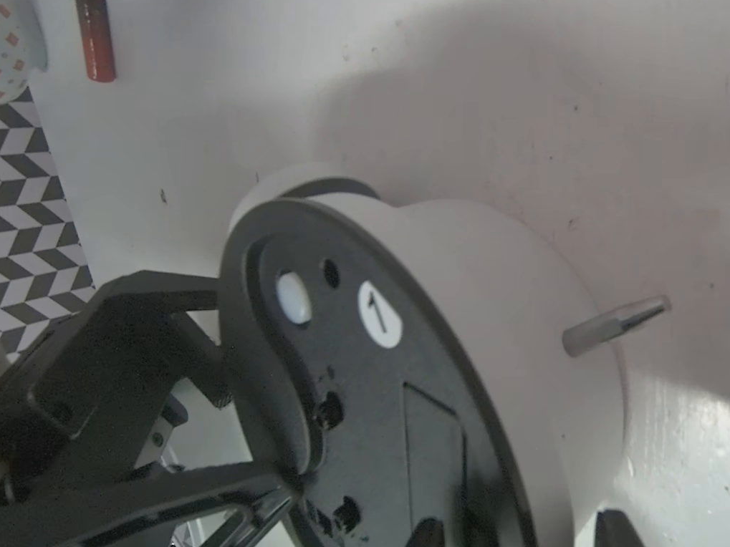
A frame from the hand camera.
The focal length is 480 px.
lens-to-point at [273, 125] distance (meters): 0.216
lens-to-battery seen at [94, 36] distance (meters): 0.345
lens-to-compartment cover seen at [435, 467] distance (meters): 0.095
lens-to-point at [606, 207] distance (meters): 0.102
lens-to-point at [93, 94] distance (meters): 0.417
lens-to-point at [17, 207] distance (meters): 0.606
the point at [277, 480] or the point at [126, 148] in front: point at [277, 480]
